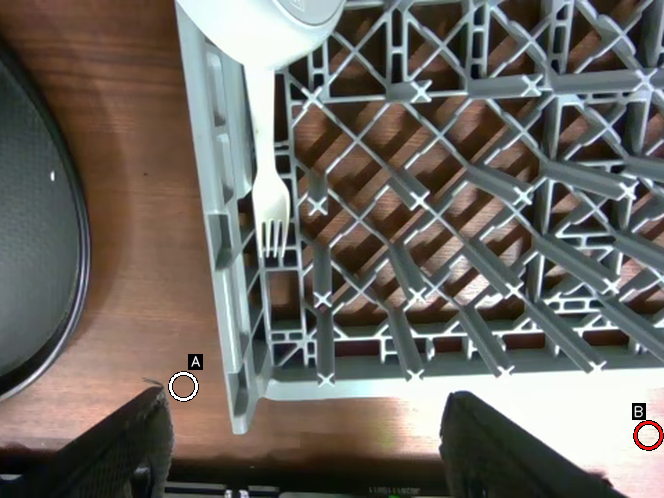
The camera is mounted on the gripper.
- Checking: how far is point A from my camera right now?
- 38 cm.
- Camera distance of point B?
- 40 cm.
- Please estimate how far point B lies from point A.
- 40 cm.
